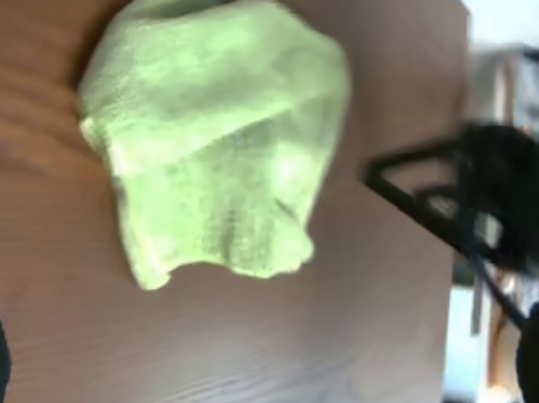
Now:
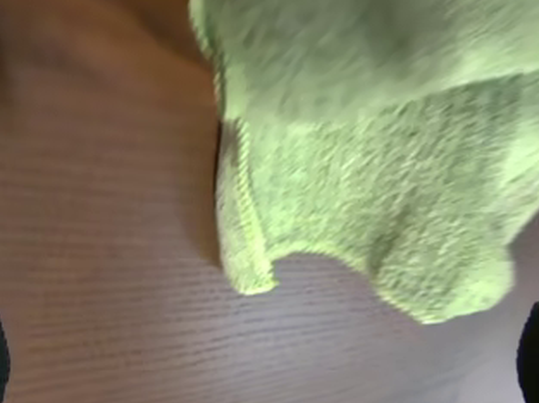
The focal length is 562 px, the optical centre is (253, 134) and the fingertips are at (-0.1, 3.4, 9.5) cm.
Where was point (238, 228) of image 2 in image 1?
[137, 246]
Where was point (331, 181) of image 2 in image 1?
[188, 213]
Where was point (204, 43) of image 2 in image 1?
[95, 144]
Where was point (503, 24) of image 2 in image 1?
[239, 98]
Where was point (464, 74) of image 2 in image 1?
[229, 126]
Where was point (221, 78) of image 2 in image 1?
[108, 157]
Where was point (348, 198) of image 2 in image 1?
[201, 220]
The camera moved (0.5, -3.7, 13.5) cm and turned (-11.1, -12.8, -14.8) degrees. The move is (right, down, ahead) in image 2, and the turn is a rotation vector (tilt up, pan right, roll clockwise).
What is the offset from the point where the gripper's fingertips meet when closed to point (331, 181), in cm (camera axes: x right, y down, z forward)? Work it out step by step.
Same point in image 1: (188, 213)
Lens distortion: small
With the camera's turn undone = (188, 213) rotated by (11.1, 12.8, 14.8) degrees = (309, 101)
Shift in y = 101 - 181 = -80 px
Pixels from centre = 101 - 134 = -33 px
Depth = (focal length · move down - pixels from centre · move ahead) / shift = (562 · (-3.7) - (-33) · 13.5) / (-80) = (-2079.4 - (-445.5)) / (-80) = -1633.9 / (-80) = 20.4 cm
Right of the camera = (x - centre x) · depth / focal length = (331 - 253) · 20.4 / 562 = 2.8 cm
Down from the camera = (y - centre y) · depth / focal length = (181 - 134) · 20.4 / 562 = 1.7 cm
Offset = (right, down, depth) - fingertips = (2.8, 1.7, 20.4) - (-0.1, 3.4, 9.5) = (2.9, -1.7, 10.9) cm
Is that point where the fingertips would close? no
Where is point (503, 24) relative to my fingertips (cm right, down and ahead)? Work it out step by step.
Same point in image 1: (239, 98)
Lens distortion: small
With the camera's turn undone = (239, 98) rotated by (11.1, 12.8, 14.8) degrees = (392, -1)
Shift in x = 392 - 503 = -111 px
Pixels from centre = 392 - 253 = 139 px
Depth = (focal length · move right - pixels from centre · move ahead) / shift = (562 · 0.5 - 139 · 13.5) / (-111) = (281 - 1876.5) / (-111) = -1595.5 / (-111) = 14.4 cm
Right of the camera = (x - centre x) · depth / focal length = (503 - 253) · 14.4 / 562 = 6.4 cm
Down from the camera = (y - centre y) · depth / focal length = (24 - 134) · 14.4 / 562 = -2.8 cm
Offset = (right, down, depth) - fingertips = (6.4, -2.8, 14.4) - (-0.1, 3.4, 9.5) = (6.5, -6.2, 4.9) cm
Is that point where the fingertips would close? no
